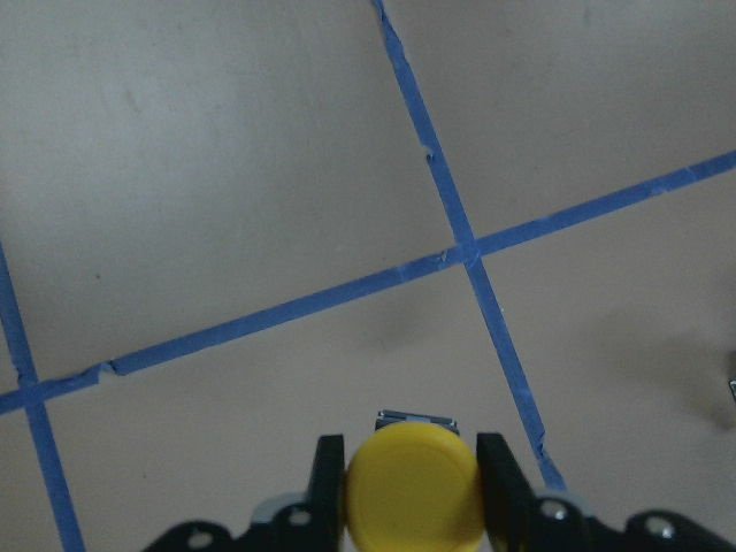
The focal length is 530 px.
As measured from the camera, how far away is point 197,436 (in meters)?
0.275

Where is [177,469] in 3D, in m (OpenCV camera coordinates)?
(-0.098, 0.099, 0.273)

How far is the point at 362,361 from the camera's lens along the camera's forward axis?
0.927ft

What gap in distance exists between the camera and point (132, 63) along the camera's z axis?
0.298 meters

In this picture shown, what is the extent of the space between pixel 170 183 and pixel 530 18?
0.738 ft

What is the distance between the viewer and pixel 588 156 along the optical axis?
0.986 feet

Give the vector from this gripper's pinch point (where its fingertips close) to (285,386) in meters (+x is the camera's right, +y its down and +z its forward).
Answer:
(-0.056, 0.000, 0.120)

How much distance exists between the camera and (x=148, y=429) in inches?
10.83

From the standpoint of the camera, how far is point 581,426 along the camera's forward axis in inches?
11.10

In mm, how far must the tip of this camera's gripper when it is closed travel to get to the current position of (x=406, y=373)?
123

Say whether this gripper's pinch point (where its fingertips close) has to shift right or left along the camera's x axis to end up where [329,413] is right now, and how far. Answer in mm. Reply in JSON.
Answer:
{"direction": "left", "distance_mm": 33}

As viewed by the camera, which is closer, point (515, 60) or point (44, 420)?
point (44, 420)

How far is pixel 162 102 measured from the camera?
0.972 ft

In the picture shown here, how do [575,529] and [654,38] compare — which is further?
[654,38]

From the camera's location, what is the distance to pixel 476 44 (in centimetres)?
30.7

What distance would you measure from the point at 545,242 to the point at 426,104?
0.102 metres

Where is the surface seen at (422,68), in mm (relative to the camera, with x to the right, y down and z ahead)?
(30, -118, 304)

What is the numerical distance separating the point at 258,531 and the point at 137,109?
10.13 inches

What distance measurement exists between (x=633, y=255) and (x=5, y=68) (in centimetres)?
36.3

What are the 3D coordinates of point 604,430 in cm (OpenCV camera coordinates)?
(12.3, 8.2, 28.2)

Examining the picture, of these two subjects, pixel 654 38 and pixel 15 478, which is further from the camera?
pixel 654 38

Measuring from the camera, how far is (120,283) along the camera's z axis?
284 millimetres

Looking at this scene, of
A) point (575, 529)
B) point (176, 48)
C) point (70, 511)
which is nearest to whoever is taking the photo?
point (575, 529)

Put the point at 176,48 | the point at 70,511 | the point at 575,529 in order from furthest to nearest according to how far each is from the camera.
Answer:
1. the point at 176,48
2. the point at 70,511
3. the point at 575,529

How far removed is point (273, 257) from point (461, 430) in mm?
136

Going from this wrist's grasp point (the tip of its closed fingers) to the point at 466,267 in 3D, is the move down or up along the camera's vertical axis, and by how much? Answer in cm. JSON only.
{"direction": "up", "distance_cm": 6.2}
